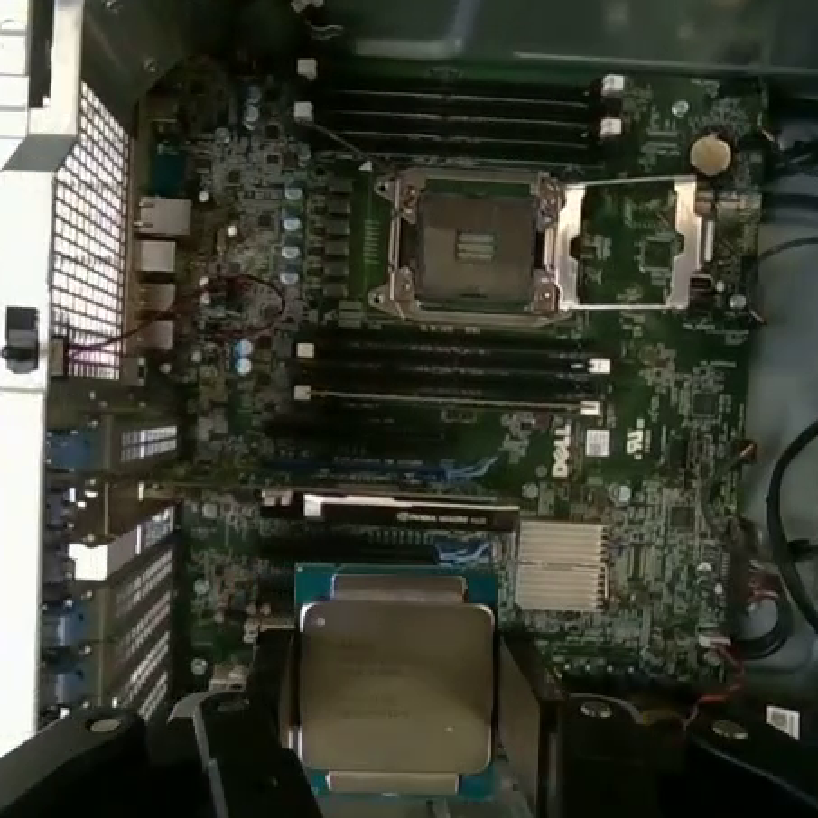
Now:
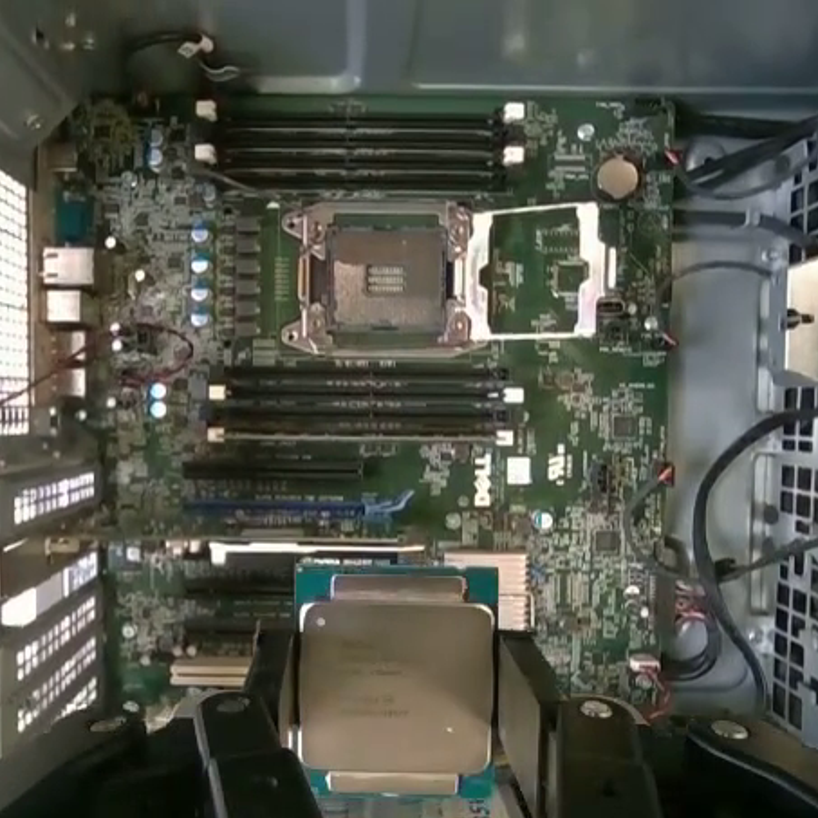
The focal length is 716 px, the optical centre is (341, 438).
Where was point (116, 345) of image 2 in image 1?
[204, 300]
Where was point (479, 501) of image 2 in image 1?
[557, 471]
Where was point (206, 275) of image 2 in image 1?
[296, 234]
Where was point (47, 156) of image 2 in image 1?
[148, 105]
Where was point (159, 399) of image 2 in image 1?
[244, 356]
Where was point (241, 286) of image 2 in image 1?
[330, 246]
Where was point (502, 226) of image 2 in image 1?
[593, 198]
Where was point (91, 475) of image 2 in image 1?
[174, 428]
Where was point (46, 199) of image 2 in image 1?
[144, 149]
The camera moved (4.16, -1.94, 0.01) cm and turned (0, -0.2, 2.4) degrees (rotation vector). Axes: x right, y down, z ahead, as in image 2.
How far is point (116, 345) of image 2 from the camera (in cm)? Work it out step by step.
Same point in image 1: (204, 300)
Lens distortion: small
Corrected for the turn = (204, 300) rotated by (0, 0.2, -2.4) degrees = (201, 306)
Parallax in x = 201 - 116 = 85 px
Pixels from centre = 201 - 341 = -140 px
Depth = (focal length × move right - pixels from centre × move ahead) / parallax = (716 × 4.16 - (-140) × 0.01) / 85 = (2978.56 - (-1.4)) / 85 = 2979.96 / 85 = 35.1 cm
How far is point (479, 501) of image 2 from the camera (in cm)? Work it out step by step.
Same point in image 1: (557, 471)
Lens distortion: small
Corrected for the turn = (557, 471) rotated by (0, 0.2, -2.4) degrees = (561, 462)
Parallax in x = 561 - 479 = 82 px
Pixels from centre = 561 - 341 = 220 px
Depth = (focal length × move right - pixels from centre × move ahead) / parallax = (716 × 4.16 - 220 × 0.01) / 82 = (2978.56 - 2.2) / 82 = 2976.36 / 82 = 36.3 cm
